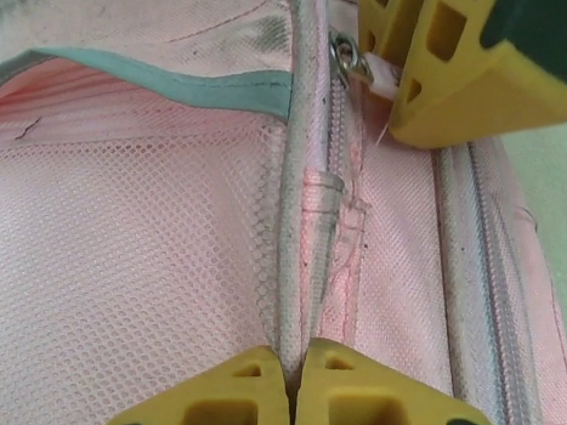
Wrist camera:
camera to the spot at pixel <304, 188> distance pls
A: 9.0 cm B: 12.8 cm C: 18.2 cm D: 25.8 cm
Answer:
A
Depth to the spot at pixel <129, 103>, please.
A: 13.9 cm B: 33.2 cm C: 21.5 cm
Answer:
A
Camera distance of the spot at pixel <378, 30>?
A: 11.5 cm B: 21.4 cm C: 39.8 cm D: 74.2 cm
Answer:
A
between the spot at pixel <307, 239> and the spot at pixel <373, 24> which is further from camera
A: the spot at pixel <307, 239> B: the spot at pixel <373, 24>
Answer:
B
